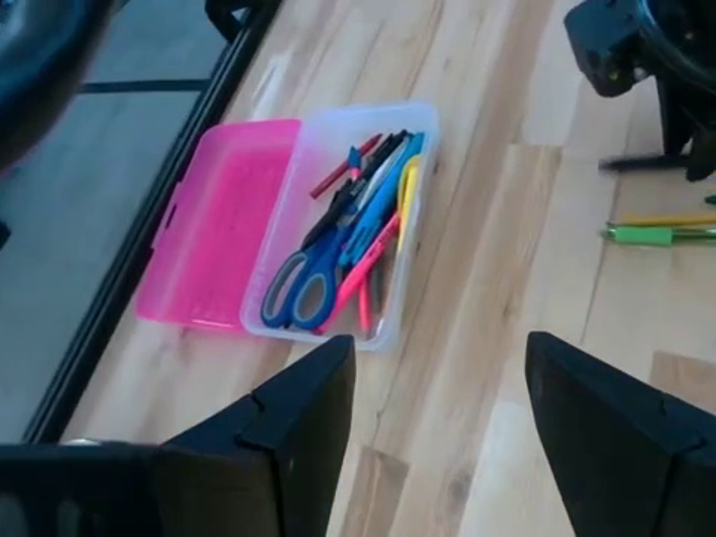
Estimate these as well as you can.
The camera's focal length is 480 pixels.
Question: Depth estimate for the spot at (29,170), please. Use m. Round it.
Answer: Approximately 2.76 metres.

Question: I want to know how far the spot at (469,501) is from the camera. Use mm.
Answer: Approximately 300 millimetres.

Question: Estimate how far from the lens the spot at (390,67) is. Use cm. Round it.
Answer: Approximately 50 centimetres.

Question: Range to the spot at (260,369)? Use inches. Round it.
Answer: Approximately 16 inches.

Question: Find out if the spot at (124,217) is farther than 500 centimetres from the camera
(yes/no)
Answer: No.

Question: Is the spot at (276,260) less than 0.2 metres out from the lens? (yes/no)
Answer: No.

